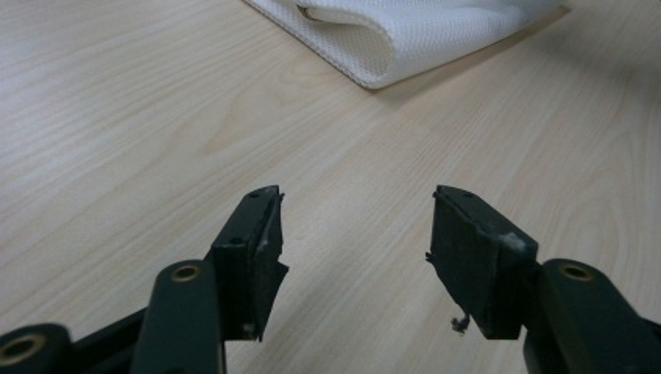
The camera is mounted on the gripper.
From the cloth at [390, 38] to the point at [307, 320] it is 179 millimeters.
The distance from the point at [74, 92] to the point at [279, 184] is 133 millimeters.
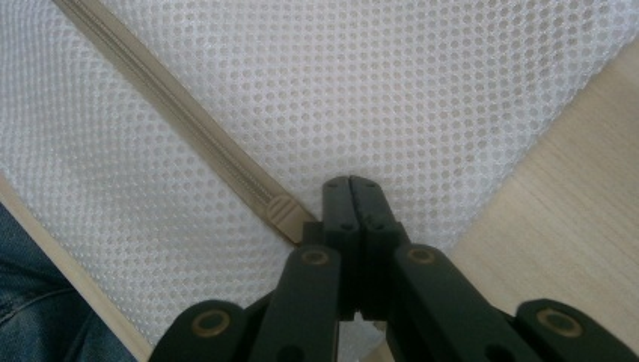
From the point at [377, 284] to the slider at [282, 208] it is 36 millimeters.
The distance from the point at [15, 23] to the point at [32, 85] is 27 millimeters.
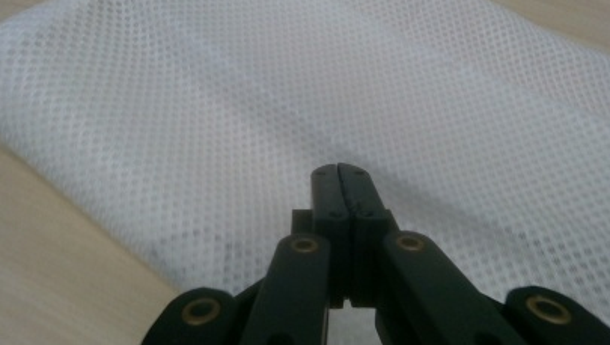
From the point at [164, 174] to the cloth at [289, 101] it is 75 millimeters.
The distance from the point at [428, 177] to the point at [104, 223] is 160 millimeters.
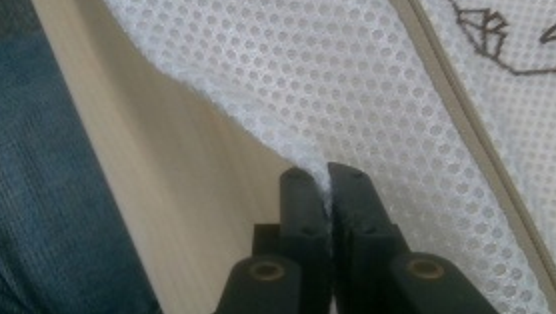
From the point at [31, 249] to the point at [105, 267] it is 38 millimeters.
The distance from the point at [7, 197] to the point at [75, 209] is 36 millimeters.
